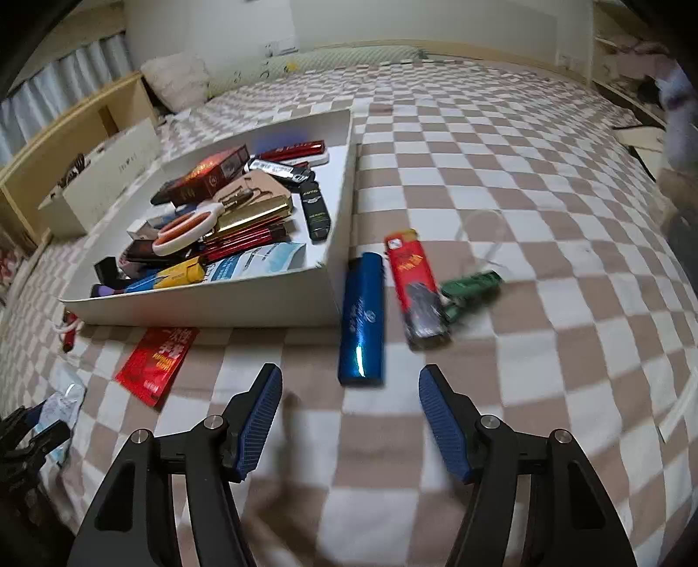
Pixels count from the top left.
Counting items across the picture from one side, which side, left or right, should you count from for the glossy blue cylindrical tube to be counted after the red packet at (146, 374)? left
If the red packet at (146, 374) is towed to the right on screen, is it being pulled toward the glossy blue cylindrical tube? yes
